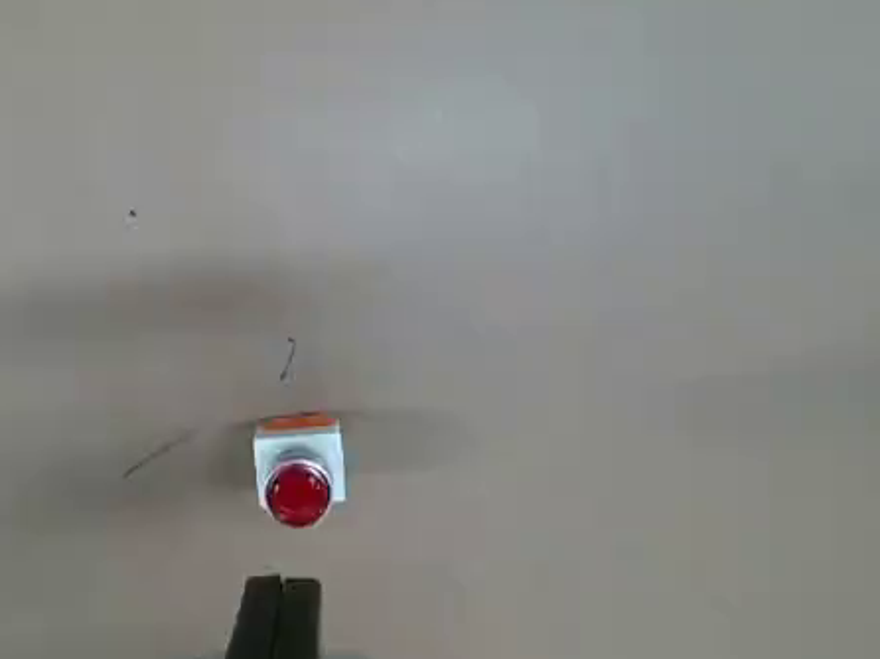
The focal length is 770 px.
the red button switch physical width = 2.4 cm.
